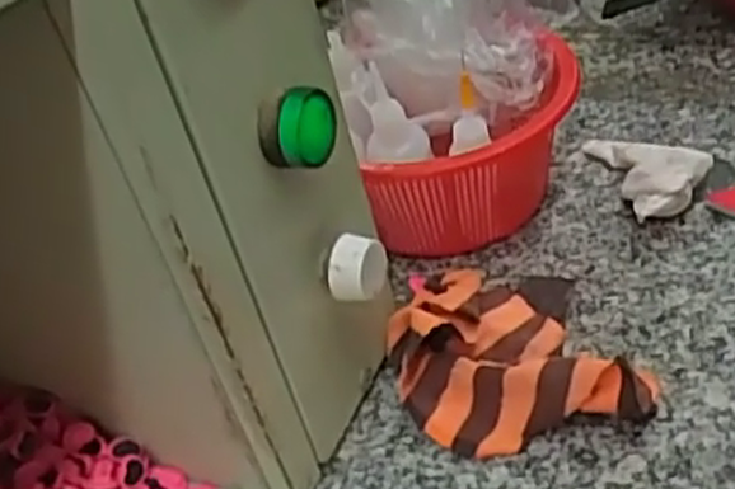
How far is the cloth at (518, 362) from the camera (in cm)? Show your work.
Endpoints: (396, 382), (657, 382)
Real size ≈ 11.3 cm
Size in pixels = 657 - 396 = 261 px
Focal length ≈ 1010 px
Depth = focal length · real size / size in pixels = 1010 · 11.3 / 261 = 43.7 cm
